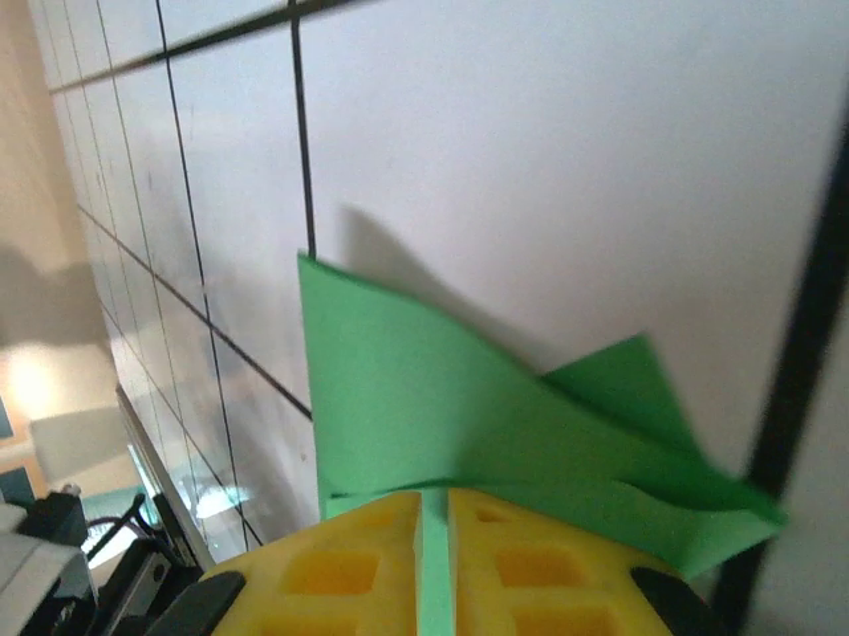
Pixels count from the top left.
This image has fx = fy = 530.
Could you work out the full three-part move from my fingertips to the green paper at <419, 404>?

0.1 inches to the left, 0.7 inches up and 0.4 inches forward.

